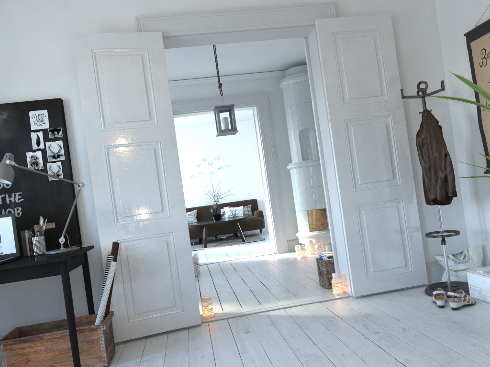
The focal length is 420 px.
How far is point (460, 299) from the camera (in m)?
2.931
